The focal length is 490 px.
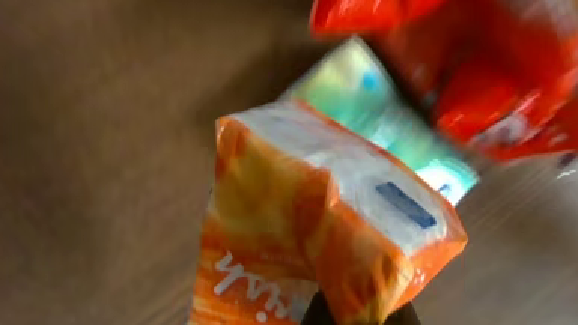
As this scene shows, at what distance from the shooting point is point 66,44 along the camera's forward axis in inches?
7.93

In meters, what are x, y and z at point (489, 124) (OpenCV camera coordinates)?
(0.075, -0.014, 0.174)

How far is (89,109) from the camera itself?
0.664 feet

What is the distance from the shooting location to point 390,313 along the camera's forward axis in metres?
0.080

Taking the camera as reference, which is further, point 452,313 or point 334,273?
point 452,313

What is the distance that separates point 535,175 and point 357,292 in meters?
0.178

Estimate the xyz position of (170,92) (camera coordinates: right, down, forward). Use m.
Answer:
(-0.046, -0.028, 0.205)

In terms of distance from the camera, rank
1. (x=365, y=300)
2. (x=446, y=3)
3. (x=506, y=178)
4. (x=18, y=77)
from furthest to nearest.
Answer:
(x=506, y=178), (x=18, y=77), (x=446, y=3), (x=365, y=300)

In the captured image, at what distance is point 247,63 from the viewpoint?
20.8 cm

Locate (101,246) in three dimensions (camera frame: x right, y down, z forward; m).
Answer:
(-0.071, 0.032, 0.203)

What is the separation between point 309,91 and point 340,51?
0.067 feet

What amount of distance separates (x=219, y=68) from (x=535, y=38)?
0.126 m

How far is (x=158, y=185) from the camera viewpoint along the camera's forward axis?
205 mm

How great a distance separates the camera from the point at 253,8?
209mm

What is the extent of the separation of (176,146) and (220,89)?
0.029 metres

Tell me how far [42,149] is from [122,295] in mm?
64

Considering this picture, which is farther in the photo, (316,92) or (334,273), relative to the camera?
(316,92)

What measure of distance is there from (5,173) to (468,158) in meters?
0.188

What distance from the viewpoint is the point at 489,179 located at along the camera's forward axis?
220 mm

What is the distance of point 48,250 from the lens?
0.660 feet

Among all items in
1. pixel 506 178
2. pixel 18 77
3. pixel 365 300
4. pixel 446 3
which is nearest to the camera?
pixel 365 300

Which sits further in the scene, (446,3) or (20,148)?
(20,148)

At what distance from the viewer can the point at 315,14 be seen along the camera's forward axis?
16.9 centimetres
